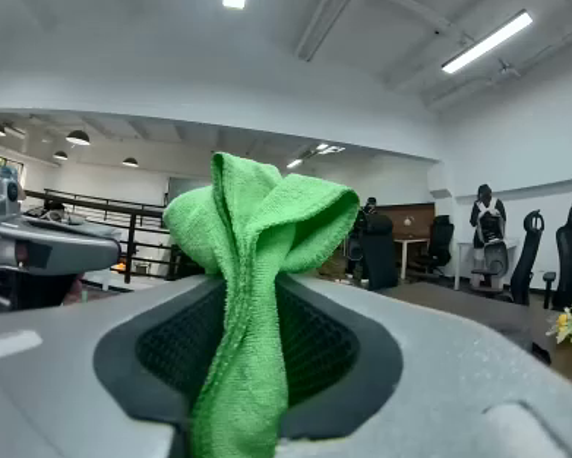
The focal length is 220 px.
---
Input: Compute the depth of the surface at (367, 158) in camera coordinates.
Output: ~5.68 meters
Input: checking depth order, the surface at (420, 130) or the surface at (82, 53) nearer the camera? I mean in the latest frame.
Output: the surface at (82, 53)
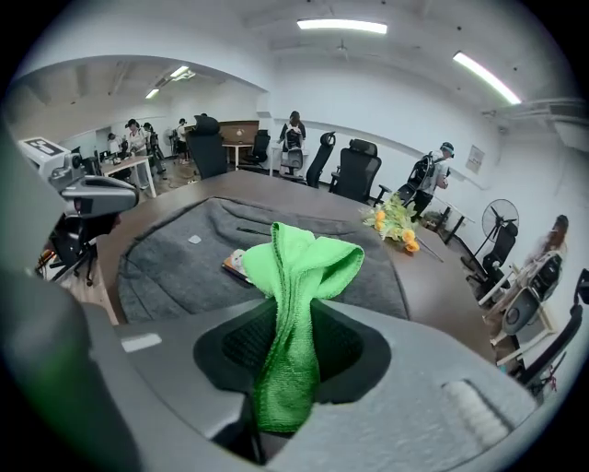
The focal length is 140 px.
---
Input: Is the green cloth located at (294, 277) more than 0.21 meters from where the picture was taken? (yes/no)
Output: no
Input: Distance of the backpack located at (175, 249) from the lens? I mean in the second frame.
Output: ~0.21 meters
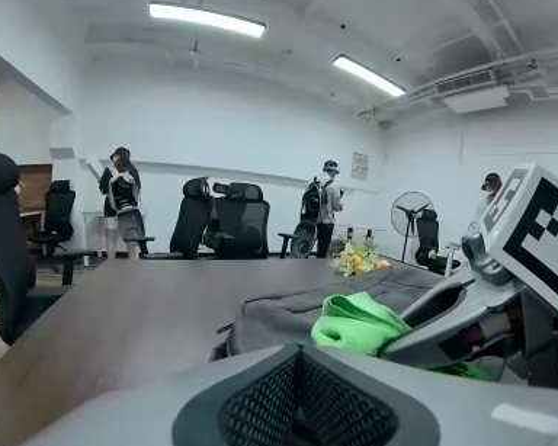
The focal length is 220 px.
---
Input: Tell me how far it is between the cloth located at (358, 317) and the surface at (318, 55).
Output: ~3.81 meters
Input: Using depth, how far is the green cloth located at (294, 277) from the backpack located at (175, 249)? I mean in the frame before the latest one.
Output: ~0.25 meters
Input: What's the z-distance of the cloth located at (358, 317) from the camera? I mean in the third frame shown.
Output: ~0.17 meters
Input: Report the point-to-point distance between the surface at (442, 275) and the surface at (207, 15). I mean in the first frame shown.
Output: ~5.40 meters
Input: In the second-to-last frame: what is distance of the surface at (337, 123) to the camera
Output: ~2.56 meters
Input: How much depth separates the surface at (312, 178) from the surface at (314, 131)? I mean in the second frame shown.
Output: ~1.41 meters
